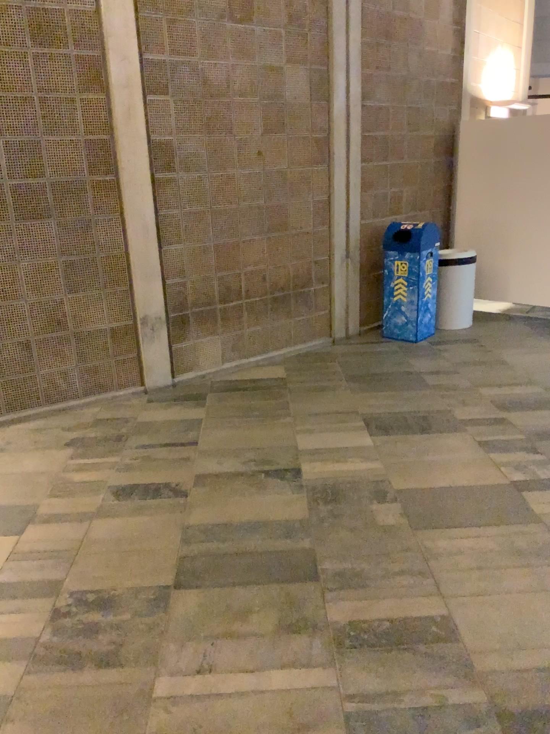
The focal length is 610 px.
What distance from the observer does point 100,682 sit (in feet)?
6.58

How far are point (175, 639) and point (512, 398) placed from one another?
2884mm

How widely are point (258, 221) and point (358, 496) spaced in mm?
2636

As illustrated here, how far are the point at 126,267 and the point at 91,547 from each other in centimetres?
222

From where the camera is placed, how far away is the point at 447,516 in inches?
112

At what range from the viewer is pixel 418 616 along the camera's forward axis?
7.30 feet

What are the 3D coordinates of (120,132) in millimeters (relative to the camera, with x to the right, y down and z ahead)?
(-1030, -1522, 4074)

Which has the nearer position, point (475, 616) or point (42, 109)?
point (475, 616)

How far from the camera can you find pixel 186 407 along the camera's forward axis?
14.0 feet

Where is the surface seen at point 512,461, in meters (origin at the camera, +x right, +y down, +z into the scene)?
(1.31, 0.56, 3.32)

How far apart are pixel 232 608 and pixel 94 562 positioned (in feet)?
2.25

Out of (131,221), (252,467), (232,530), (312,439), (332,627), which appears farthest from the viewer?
(131,221)

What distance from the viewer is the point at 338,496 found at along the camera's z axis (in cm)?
307

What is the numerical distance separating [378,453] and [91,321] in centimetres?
220

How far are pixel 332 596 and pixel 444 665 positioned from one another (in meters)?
0.49

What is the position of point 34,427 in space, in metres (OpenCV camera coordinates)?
(-1.60, 0.46, 4.07)

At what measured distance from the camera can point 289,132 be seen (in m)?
4.91

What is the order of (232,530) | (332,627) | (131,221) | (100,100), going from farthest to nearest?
(131,221) > (100,100) > (232,530) > (332,627)

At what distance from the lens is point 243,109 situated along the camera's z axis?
461cm

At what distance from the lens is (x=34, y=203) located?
3.90m

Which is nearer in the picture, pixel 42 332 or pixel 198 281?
pixel 42 332

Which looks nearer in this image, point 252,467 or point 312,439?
point 252,467

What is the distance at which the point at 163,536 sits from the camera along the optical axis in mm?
2795
